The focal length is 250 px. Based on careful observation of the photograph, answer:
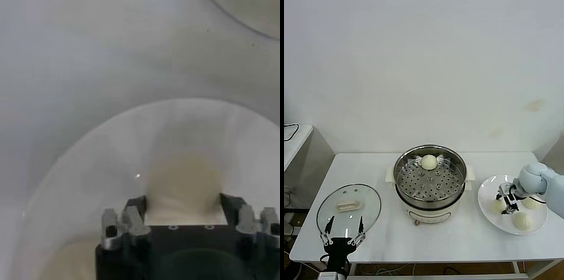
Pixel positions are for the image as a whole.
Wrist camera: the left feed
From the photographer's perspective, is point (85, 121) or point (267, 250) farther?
point (85, 121)

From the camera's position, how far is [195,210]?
244 mm

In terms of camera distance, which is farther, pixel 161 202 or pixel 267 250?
pixel 161 202

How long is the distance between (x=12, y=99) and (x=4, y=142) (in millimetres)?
37

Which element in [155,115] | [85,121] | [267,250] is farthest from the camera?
[85,121]

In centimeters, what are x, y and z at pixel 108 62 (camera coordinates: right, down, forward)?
(-2.8, -7.2, 23.8)

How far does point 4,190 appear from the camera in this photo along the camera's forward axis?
0.230 meters

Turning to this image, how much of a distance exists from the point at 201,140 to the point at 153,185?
65 mm

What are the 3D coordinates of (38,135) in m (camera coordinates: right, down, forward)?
(-0.088, -0.004, 0.233)

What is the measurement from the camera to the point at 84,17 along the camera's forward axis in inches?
9.25

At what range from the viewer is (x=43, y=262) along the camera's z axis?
8.72 inches

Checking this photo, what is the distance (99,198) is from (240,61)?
0.195 metres

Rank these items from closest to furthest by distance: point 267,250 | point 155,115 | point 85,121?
point 267,250 → point 155,115 → point 85,121

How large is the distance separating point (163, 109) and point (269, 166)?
0.411 ft

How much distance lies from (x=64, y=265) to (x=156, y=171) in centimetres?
11.5

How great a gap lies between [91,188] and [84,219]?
2.9cm

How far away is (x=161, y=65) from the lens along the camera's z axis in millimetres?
243

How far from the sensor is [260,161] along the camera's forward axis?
0.782ft

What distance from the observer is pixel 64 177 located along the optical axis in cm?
21.4

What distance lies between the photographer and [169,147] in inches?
9.06

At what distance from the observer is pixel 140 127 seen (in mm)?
217

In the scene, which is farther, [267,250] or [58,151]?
[58,151]

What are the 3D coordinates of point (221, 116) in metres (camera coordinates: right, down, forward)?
(0.074, -0.021, 0.222)
